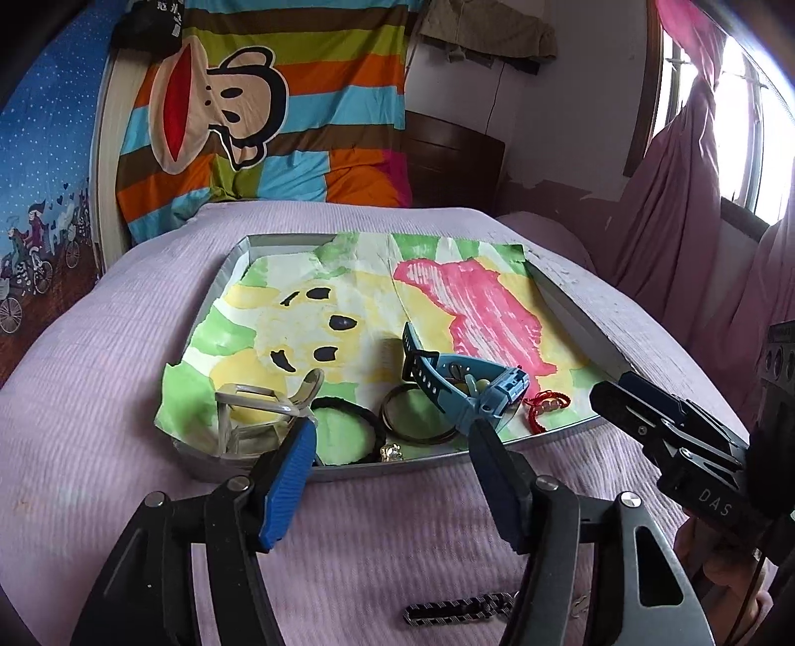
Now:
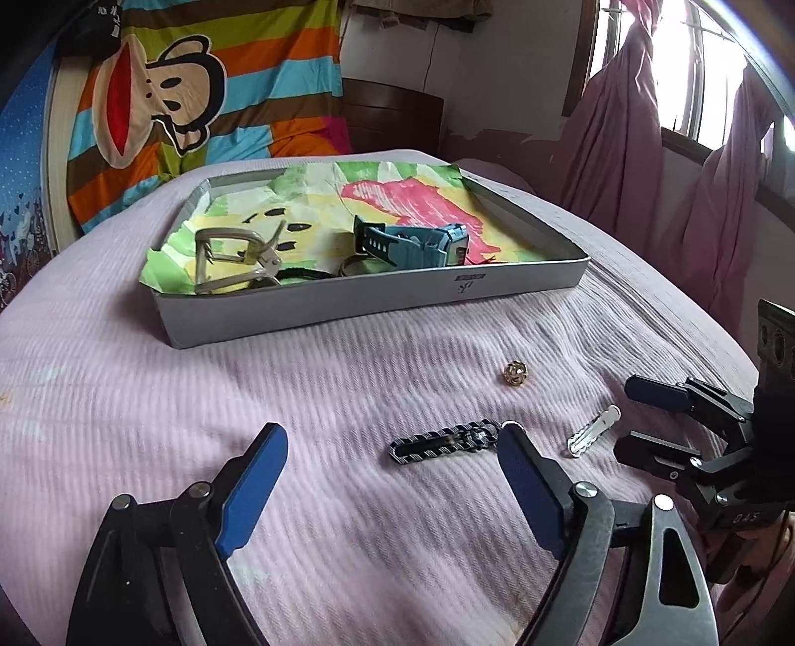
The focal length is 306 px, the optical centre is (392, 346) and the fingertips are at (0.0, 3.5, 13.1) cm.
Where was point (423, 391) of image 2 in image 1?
[447, 557]
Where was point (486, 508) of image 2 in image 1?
out of view
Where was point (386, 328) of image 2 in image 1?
[422, 491]
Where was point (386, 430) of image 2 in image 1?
[404, 594]
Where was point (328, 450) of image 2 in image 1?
[347, 605]
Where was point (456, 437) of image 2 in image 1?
[468, 608]
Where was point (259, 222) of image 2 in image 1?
[298, 307]
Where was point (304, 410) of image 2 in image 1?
[329, 567]
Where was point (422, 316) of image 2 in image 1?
[462, 477]
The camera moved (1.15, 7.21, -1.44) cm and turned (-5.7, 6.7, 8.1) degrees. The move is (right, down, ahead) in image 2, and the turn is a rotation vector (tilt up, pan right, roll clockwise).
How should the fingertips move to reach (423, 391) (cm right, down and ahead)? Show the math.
Match in image 1: (447, 557)
Lens distortion: too large to triangulate
Depth by eye: about 16.2 cm
Right of the camera = (x - centre x) * depth / focal length = (423 - 392) * 16.2 / 306 = 1.6 cm
Down from the camera = (y - centre y) * depth / focal length = (391 - 346) * 16.2 / 306 = 2.4 cm
Offset = (right, down, depth) - fingertips = (1.6, 2.4, 16.2) - (0.0, 3.5, 13.1) = (1.6, -1.1, 3.1) cm
Would the fingertips close on that exact spot? no
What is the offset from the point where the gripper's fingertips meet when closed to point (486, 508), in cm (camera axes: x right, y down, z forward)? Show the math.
Match in image 1: out of view, so can't triangulate
Depth by eye: about 11.8 cm
Right of the camera: about 4.2 cm
Down from the camera: about 7.2 cm
Offset = (right, down, depth) - fingertips = (4.2, 7.2, 11.8) - (0.0, 3.5, 13.1) = (4.2, 3.7, -1.3) cm
Would the fingertips close on that exact spot? no
